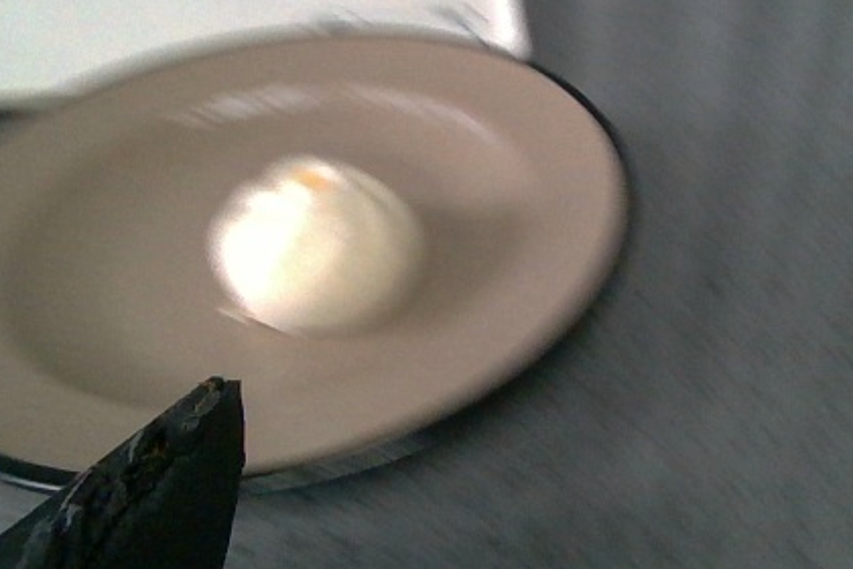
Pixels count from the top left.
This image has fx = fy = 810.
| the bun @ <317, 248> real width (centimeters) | 5.5 |
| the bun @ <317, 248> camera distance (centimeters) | 21.6 |
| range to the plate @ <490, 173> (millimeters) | 274 |
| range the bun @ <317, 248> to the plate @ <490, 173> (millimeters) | 77 |
